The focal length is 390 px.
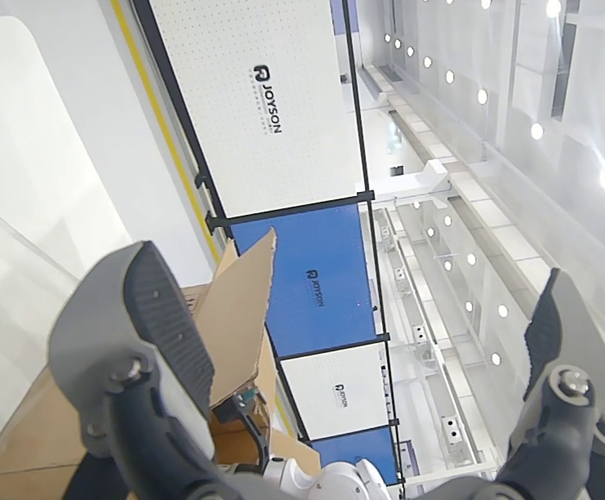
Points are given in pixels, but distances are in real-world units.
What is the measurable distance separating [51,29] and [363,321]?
2.880m

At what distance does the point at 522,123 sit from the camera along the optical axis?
626.0 cm

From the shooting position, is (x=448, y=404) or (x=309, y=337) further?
(x=448, y=404)

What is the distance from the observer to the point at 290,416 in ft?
13.832

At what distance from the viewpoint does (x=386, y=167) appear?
852.5 cm

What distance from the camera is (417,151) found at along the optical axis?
8566 mm

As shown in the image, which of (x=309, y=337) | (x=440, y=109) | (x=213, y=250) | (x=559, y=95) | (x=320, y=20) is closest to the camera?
(x=320, y=20)

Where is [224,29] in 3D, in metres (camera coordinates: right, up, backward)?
(-0.436, 1.230, -2.223)

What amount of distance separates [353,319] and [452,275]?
5382 mm

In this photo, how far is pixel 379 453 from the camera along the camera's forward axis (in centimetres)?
468.0

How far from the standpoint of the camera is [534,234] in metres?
6.491

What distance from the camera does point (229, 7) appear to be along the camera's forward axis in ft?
7.093

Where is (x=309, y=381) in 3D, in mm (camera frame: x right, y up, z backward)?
(80, -1328, -3953)

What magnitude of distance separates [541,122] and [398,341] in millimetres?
4612

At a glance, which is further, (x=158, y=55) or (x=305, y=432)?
(x=305, y=432)

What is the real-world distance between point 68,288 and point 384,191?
7.682 meters

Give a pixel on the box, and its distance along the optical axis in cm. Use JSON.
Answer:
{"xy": [44, 444], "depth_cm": 33.5}

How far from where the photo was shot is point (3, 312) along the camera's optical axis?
0.412 m
